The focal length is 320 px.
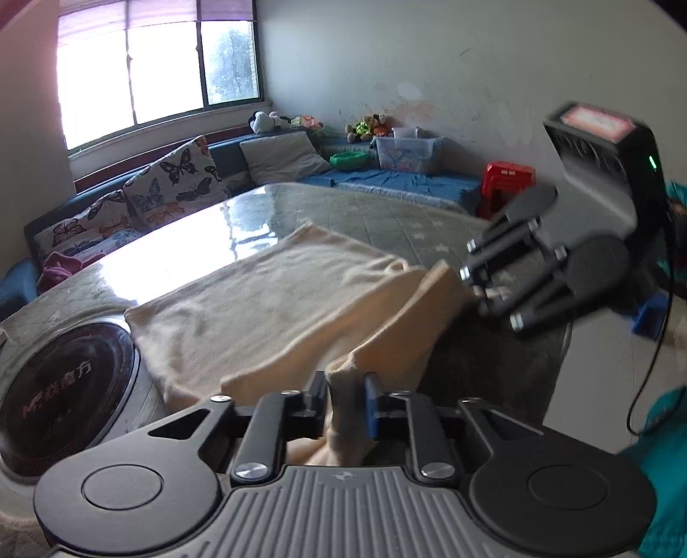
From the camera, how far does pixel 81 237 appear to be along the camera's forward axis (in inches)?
48.83

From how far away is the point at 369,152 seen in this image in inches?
83.80

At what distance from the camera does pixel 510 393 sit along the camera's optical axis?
202 mm

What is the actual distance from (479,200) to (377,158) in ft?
2.703

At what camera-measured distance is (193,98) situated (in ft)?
7.397

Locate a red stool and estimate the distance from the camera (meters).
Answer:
(507,180), 1.519 meters

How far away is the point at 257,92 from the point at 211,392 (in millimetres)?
3478

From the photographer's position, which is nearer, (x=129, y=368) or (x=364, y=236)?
(x=129, y=368)

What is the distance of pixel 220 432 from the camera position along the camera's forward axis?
0.259 feet

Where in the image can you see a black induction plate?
(56,391)

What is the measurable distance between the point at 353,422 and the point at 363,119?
2515mm

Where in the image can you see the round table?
(387, 215)

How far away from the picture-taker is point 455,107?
176.3 centimetres

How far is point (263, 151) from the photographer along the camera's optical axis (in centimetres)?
204.0

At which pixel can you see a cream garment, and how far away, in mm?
(266,313), 290 mm

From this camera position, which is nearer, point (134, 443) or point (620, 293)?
point (134, 443)

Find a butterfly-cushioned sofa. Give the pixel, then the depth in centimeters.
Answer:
[163,189], 157.6 centimeters

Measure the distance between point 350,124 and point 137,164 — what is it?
1736 millimetres

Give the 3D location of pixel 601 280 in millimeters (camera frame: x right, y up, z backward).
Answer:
(128, 12, -122)

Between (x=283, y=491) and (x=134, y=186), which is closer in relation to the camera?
(x=283, y=491)

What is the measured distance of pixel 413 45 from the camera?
1659 millimetres

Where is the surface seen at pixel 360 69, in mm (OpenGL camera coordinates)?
(109, 1845, -2016)
